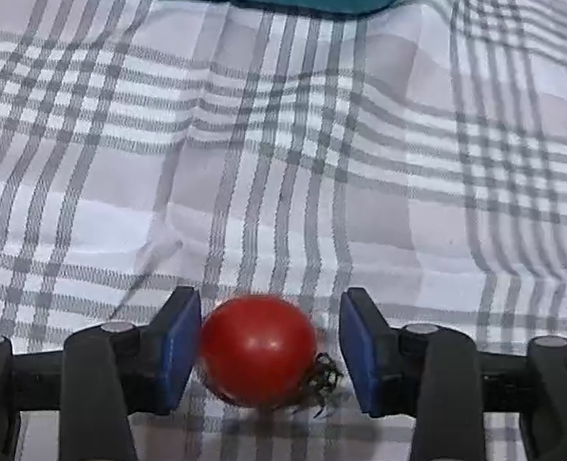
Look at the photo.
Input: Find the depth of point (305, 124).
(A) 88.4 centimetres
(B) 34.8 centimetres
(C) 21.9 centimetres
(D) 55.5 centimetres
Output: C
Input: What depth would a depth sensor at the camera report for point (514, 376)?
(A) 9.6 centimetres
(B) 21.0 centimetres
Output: A
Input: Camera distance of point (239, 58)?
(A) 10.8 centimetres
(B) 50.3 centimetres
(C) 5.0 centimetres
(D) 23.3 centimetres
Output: D
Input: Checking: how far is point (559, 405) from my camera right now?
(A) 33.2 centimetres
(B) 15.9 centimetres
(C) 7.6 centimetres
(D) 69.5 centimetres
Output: C
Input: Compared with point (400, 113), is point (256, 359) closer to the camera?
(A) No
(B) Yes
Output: B
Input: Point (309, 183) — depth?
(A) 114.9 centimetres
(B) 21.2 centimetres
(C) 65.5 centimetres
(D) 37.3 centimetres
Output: B
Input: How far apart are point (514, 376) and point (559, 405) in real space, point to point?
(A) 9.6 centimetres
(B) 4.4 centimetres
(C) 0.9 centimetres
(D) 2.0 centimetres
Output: D
